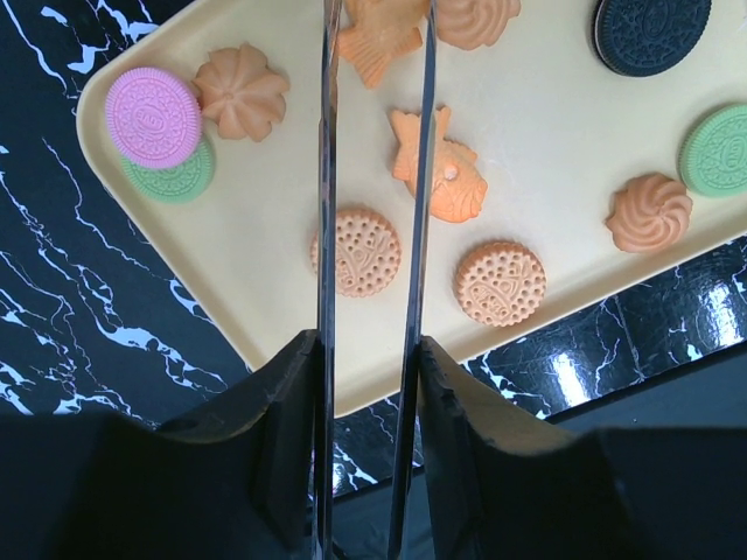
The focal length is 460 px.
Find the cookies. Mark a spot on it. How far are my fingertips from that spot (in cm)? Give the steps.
Where the fingertips would meet: at (369, 343), depth: about 14.9 cm
Cookies: at (500, 282), depth: about 24.4 cm
Ahead = object depth - fingertip depth = 24.4 - 14.9 = 9.5 cm
Right of the fingertips: about 6.9 cm
Down from the fingertips: about -2.0 cm
Distance = sqrt(ahead^2 + right^2 + down^2) = sqrt(9.5^2 + 6.9^2 + (-2.0)^2) = 11.9 cm
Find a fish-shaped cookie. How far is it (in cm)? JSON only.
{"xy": [379, 35], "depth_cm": 19.6}
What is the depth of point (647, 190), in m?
0.23
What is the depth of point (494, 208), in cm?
23.8
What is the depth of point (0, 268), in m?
0.26
